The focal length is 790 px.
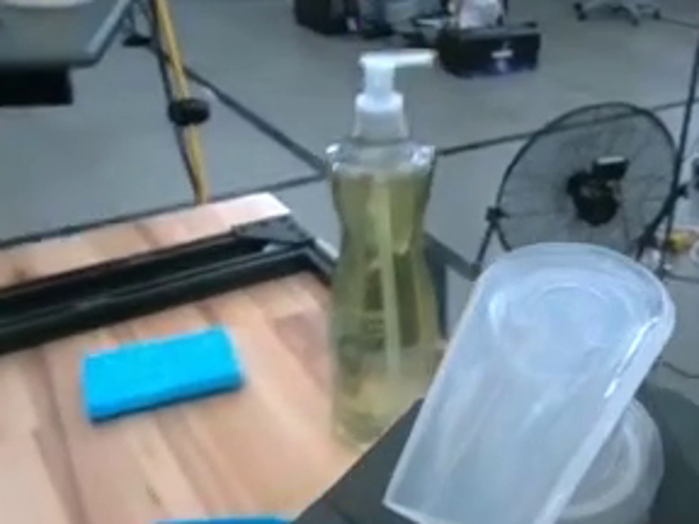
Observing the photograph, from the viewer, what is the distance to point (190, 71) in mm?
4525

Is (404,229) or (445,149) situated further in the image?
(445,149)

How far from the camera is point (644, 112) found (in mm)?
1983

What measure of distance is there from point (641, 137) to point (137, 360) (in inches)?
68.42

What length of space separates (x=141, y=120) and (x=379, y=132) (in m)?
3.539

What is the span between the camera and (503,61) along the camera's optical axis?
433.4cm

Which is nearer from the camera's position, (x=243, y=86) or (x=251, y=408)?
(x=251, y=408)

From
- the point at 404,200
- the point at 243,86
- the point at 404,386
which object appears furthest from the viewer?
the point at 243,86

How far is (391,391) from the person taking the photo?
501 mm

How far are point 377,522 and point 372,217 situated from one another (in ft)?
1.252

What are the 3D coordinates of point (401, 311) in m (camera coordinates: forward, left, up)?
(0.480, -0.033, -0.031)

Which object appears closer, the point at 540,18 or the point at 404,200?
the point at 404,200

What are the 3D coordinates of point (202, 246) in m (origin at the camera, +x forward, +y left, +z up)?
(0.747, 0.130, 0.013)

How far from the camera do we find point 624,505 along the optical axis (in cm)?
8.0

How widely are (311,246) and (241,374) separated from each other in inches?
7.48

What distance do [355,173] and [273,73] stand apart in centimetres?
416.4

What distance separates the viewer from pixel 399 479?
0.249 feet

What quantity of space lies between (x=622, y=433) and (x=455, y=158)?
323.8cm

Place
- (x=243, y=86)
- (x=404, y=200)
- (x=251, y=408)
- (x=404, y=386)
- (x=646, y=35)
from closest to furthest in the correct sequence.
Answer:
(x=404, y=200) < (x=404, y=386) < (x=251, y=408) < (x=243, y=86) < (x=646, y=35)

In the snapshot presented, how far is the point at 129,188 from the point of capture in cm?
310.6

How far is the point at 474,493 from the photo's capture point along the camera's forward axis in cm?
6.8

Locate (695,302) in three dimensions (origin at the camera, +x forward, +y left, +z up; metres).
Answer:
(2.214, -1.024, -0.117)

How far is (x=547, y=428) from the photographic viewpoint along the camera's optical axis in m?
0.068
